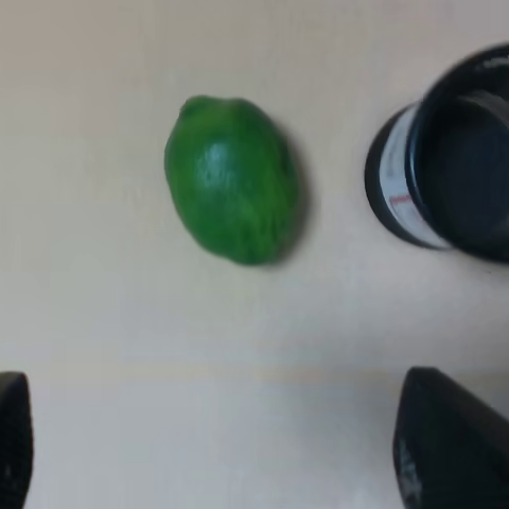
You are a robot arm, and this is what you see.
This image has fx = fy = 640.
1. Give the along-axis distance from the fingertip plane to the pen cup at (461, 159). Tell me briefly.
Close to 135 mm.
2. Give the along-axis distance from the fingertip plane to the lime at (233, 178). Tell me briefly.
Close to 161 mm.
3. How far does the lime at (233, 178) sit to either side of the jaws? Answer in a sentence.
It comes to 16 mm to the right.
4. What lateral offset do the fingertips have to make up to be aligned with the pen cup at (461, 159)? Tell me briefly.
For the pen cup at (461, 159): 99 mm to the right.
